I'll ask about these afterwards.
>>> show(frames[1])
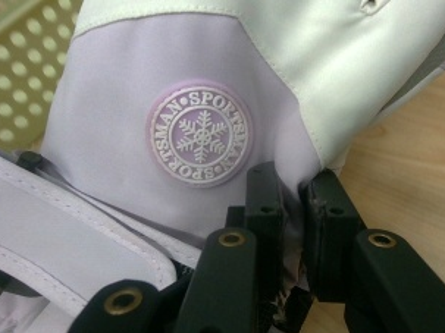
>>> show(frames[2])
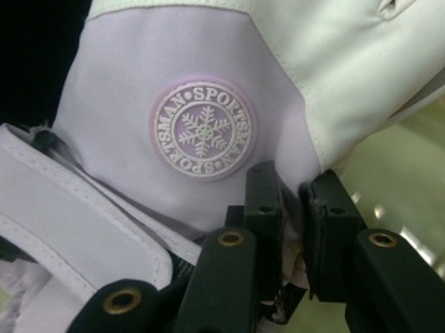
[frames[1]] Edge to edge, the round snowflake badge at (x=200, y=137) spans 0.027 m.
